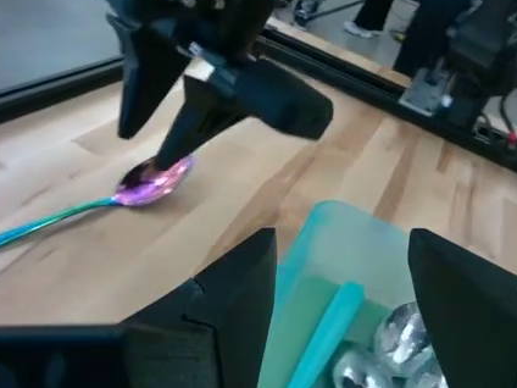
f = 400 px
Current distance from fingertips to the teal handle at [332, 333]?
a) 52mm b) 93mm c) 167mm
c
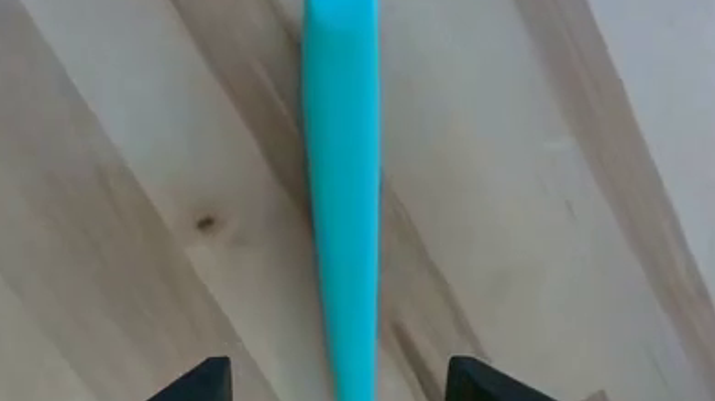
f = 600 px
Current distance from fingertips to the teal-handled spoon at [341, 310]?
a) 53mm b) 92mm
a
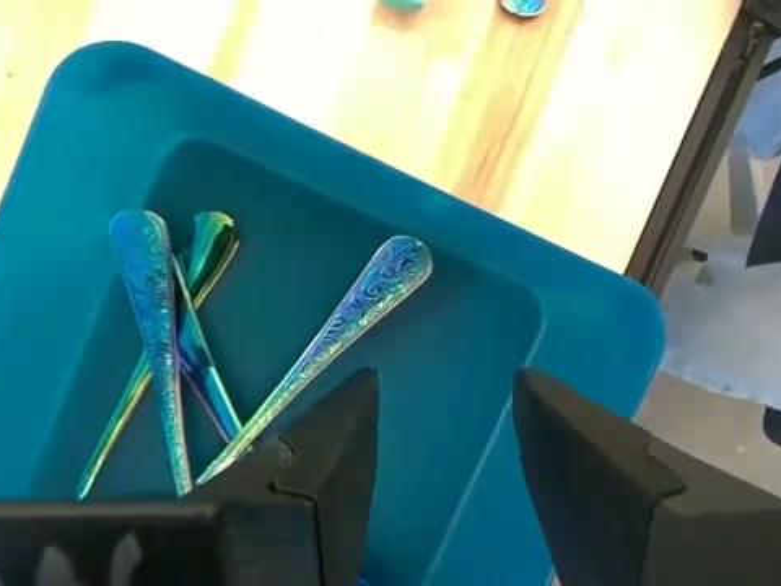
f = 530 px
Current distance from fingertips to the teal tray at [54, 163]?
a) 122mm b) 56mm c) 26mm
a
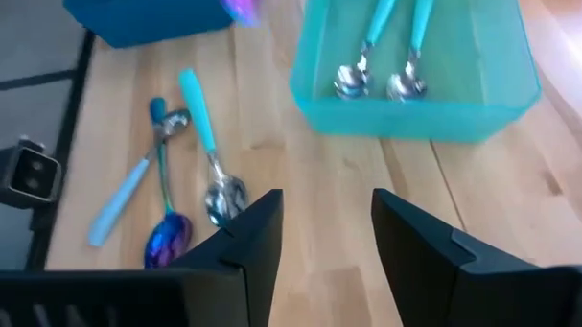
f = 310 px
Current distance from fingertips to the teal tray at [416, 111]?
a) 315mm b) 1258mm c) 629mm d) 158mm
d
